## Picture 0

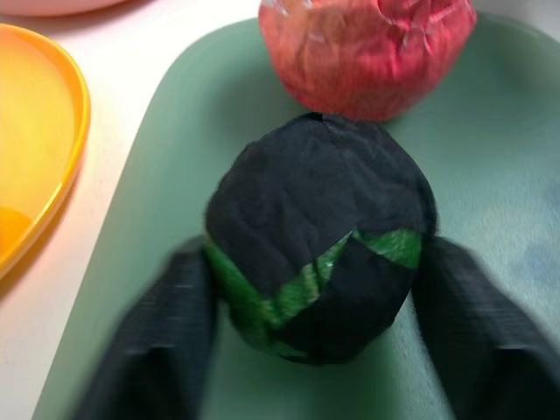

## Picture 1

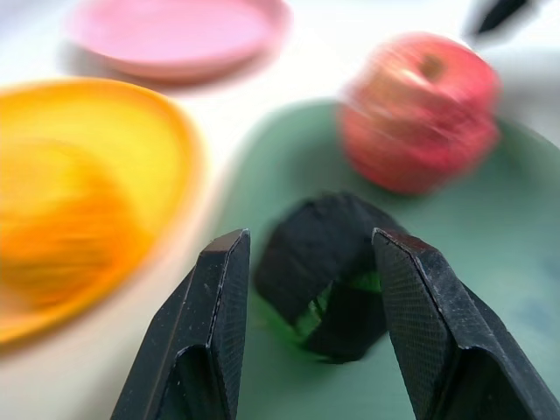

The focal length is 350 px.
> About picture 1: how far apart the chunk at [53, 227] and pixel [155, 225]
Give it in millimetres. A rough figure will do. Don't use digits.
fifty-three millimetres
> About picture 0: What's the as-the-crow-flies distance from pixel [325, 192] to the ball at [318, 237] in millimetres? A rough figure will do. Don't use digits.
ten millimetres
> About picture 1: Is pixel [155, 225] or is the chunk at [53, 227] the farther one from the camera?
pixel [155, 225]
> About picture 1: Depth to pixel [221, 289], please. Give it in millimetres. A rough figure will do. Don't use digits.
seventy millimetres
